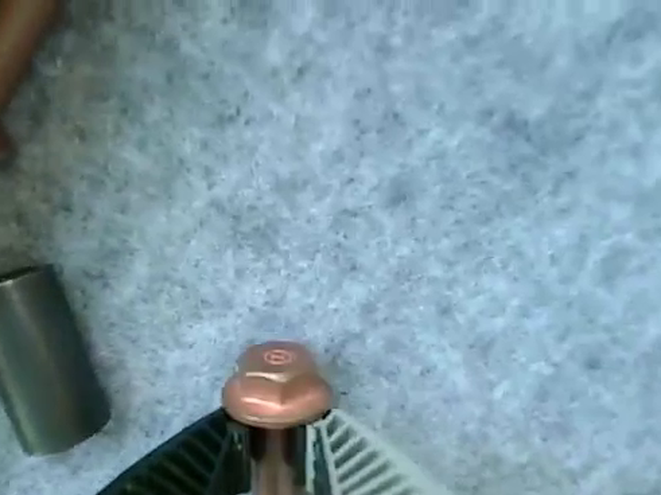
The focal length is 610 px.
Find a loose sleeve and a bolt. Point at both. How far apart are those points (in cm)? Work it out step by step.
Loose sleeve: at (38, 355), depth ~ 10.5 cm
Bolt: at (277, 388), depth ~ 10.7 cm
Offset in the image plane ~ 4.1 cm
Depth offset = 10.7 - 10.5 = 0.2 cm
Distance = sqrt(offset in the image plane**2 + depth offset**2) = sqrt(4.1**2 + 0.2**2) = 4.1 cm
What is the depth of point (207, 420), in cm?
11.4
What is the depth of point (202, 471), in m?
0.103
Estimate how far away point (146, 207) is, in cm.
10.7
